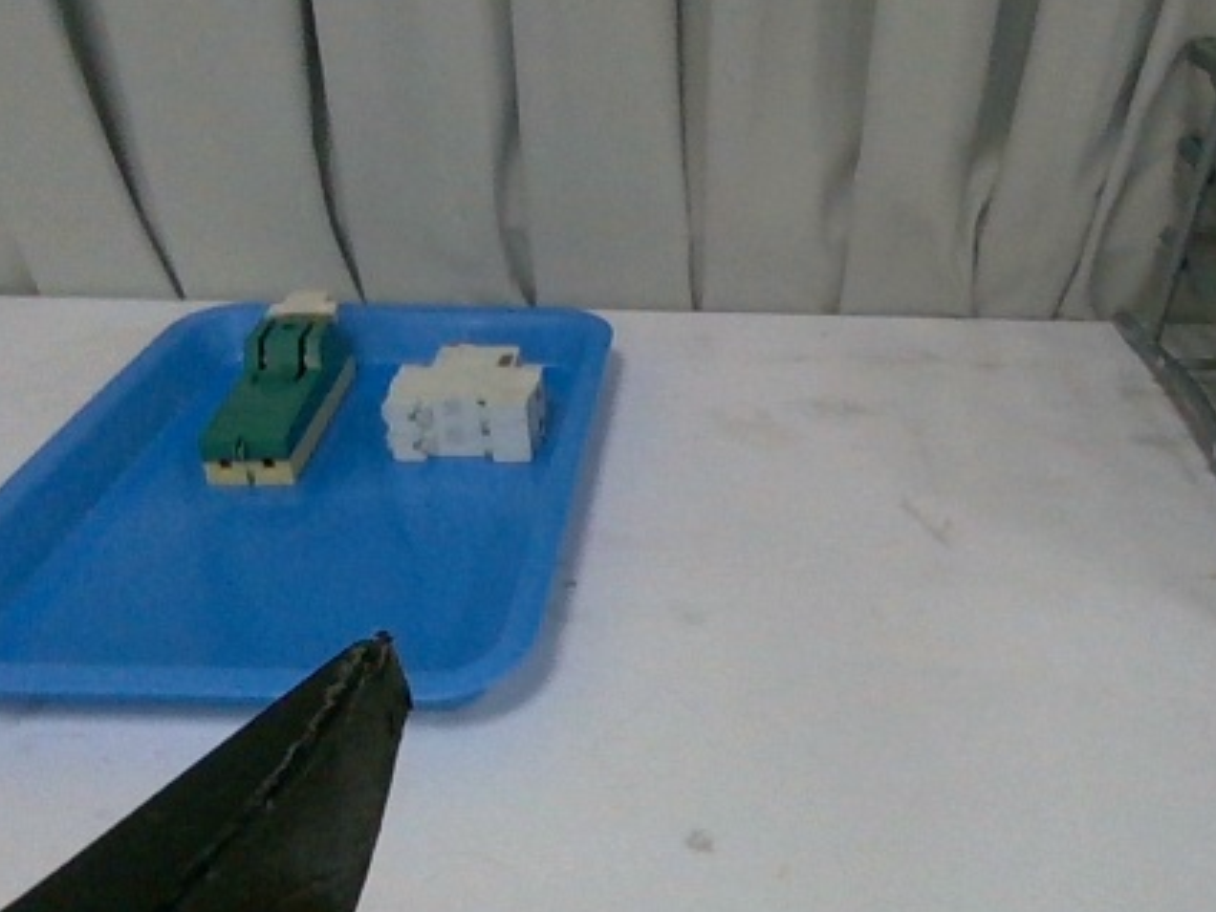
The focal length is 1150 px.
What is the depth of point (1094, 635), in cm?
49.4
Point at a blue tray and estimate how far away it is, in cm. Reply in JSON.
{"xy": [87, 566], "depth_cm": 52.3}
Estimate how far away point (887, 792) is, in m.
0.417
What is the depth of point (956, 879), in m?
0.387
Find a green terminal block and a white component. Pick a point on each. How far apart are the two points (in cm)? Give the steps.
Green terminal block: pixel (279, 402), depth: about 59.4 cm
White component: pixel (468, 402), depth: about 58.1 cm
Offset across the image: about 10.2 cm
Depth offset = 59.4 - 58.1 = 1.3 cm
Distance = sqrt(offset across the image^2 + depth offset^2) = sqrt(10.2^2 + 1.3^2) = 10.3 cm
